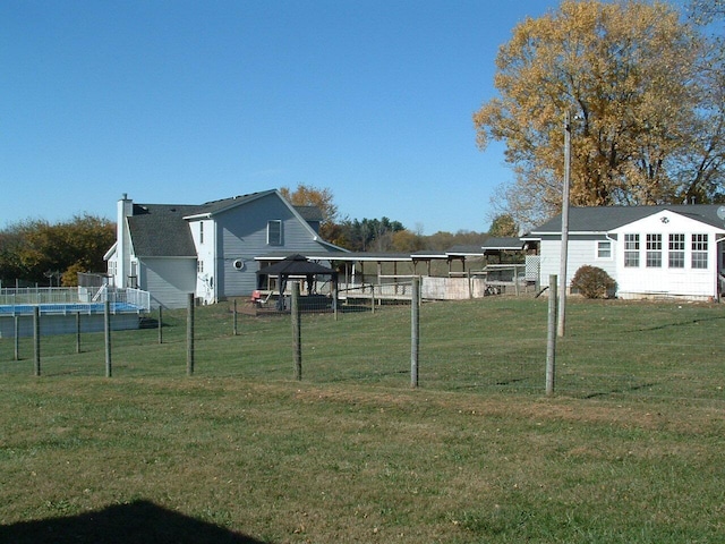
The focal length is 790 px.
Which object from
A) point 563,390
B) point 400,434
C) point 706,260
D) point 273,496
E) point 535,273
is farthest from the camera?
point 535,273

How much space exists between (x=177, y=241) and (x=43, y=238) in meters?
14.2

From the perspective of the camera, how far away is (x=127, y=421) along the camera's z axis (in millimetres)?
9062

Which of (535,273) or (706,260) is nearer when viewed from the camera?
(706,260)

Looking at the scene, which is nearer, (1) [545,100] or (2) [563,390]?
(2) [563,390]

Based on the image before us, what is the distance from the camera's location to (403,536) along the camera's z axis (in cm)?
519

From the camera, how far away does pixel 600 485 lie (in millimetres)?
6141

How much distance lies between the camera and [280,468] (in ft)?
22.3

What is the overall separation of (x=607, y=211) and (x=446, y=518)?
3290cm

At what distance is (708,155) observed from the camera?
4272cm

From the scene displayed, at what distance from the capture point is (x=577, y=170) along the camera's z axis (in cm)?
4256

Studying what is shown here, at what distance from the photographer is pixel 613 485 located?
614cm

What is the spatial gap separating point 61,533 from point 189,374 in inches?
315

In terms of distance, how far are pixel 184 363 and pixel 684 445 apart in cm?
1189

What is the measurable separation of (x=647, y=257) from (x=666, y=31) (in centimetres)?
1463

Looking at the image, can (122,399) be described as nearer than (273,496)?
No

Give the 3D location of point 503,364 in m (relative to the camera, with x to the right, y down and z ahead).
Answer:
(2.43, 1.59, 13.61)

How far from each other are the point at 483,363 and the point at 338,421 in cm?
573

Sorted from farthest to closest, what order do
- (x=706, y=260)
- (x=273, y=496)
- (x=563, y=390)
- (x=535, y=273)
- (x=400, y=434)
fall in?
(x=535, y=273)
(x=706, y=260)
(x=563, y=390)
(x=400, y=434)
(x=273, y=496)

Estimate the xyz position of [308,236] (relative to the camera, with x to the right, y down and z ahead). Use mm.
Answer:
(-3453, -2290, 50750)

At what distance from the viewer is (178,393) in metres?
10.9

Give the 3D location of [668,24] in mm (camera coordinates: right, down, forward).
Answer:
(15426, -12460, 39812)

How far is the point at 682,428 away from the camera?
7824 mm
